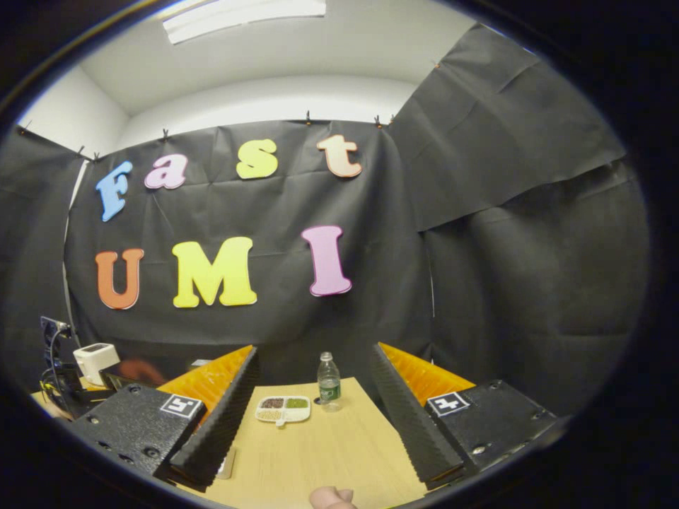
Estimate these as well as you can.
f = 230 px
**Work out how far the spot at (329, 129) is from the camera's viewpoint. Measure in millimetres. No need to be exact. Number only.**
1051

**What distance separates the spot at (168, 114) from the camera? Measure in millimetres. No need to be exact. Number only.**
897

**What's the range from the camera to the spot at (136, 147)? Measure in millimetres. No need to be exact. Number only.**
702

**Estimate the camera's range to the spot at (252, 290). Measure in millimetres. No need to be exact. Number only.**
827

